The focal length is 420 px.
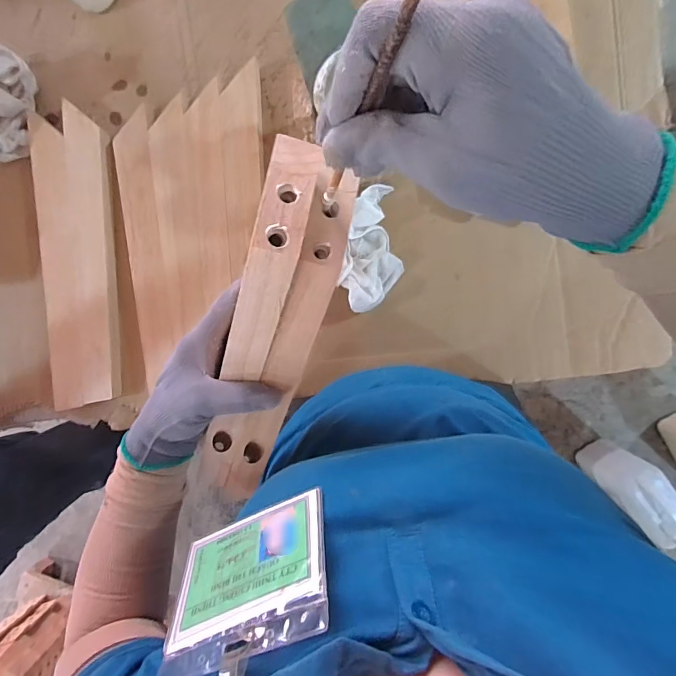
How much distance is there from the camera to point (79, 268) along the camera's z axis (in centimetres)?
59.8

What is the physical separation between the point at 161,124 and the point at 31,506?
2.094 ft

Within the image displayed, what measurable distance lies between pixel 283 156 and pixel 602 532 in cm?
26.3

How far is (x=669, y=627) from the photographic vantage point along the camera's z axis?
175 mm

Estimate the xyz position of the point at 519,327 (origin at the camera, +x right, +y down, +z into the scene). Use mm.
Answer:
(256, -15, 614)

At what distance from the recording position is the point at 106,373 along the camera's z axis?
1.995 feet

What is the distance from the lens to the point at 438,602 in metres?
0.209

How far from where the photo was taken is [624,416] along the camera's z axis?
1326mm

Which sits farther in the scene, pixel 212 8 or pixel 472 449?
pixel 212 8

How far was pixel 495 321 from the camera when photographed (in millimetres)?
611

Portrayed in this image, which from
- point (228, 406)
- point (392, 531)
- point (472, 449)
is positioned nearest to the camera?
point (392, 531)

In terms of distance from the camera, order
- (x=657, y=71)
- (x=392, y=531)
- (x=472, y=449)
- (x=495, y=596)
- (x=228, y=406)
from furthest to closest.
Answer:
1. (x=657, y=71)
2. (x=228, y=406)
3. (x=472, y=449)
4. (x=392, y=531)
5. (x=495, y=596)

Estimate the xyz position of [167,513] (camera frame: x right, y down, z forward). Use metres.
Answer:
(-0.148, 0.151, 0.352)

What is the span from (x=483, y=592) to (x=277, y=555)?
10.7 centimetres

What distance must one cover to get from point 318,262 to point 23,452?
68.9cm

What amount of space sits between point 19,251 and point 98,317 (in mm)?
179

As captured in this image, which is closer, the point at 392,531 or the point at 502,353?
the point at 392,531

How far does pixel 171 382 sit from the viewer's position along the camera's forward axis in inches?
12.16

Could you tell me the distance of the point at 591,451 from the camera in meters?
1.373

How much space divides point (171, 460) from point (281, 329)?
0.157 m

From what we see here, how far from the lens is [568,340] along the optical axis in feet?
2.030

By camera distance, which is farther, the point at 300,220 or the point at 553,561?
the point at 300,220

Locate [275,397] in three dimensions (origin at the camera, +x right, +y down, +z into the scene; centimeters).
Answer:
(-4.7, 4.3, 30.3)
